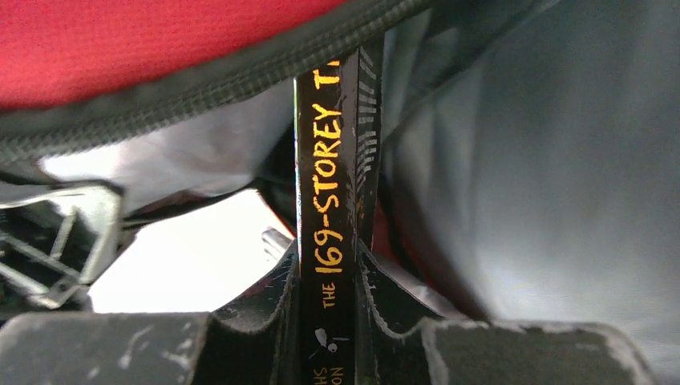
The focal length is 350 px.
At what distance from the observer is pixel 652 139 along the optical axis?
0.469ft

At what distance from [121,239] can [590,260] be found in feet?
0.940

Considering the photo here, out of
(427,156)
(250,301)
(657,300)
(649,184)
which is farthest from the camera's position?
(427,156)

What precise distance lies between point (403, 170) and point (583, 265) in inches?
5.46

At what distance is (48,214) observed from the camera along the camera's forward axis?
0.212 m

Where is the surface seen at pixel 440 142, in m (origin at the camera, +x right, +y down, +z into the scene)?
(0.070, -0.037, 0.243)

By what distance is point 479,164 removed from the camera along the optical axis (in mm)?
236

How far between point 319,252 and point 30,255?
22.6 centimetres

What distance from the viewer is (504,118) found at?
0.206 metres

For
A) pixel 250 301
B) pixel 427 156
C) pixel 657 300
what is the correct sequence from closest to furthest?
pixel 250 301 < pixel 657 300 < pixel 427 156

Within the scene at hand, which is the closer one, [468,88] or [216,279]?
[468,88]

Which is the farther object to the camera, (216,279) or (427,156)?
(216,279)

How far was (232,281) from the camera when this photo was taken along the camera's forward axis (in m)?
0.801

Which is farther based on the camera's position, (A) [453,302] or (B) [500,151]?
(A) [453,302]

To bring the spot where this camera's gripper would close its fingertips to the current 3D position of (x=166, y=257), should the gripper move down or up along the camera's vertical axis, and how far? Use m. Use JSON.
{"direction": "down", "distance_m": 0.109}

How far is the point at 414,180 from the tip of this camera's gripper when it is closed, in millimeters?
153

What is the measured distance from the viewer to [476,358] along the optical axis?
3.1 cm

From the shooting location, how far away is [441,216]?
0.928 ft

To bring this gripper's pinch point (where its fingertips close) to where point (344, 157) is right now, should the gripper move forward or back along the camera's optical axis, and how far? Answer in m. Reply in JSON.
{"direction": "back", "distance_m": 0.059}

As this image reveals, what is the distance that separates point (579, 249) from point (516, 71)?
0.104 meters

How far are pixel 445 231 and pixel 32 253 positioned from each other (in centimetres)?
28.9

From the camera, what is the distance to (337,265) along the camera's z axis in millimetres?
93

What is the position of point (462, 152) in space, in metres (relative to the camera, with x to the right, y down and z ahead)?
(0.085, -0.029, 0.241)

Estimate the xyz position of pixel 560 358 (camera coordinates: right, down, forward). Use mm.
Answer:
(20, 15, 31)

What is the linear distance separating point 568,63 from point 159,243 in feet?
2.443

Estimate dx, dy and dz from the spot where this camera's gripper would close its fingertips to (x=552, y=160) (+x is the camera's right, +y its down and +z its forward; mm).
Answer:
(121, -40, 40)

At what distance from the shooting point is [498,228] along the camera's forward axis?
9.59 inches
